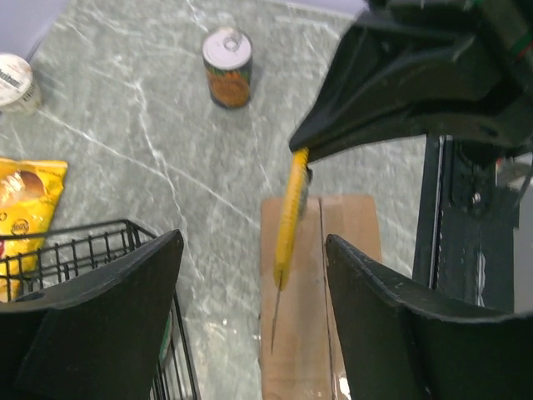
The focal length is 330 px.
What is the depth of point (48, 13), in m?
0.592
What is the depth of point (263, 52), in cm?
59.6
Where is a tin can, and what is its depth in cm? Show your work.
Location: (226, 49)
Edge pixels: (227, 27), (227, 107)
Span in the image = 107 − 27 = 80 px
Real span ≈ 11.9 cm
Distance = focal length × real span ÷ span in the image = 330 × 11.9 ÷ 80 = 49.1 cm
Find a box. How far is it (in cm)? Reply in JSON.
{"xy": [304, 367], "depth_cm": 24.3}
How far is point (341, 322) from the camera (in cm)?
11.7
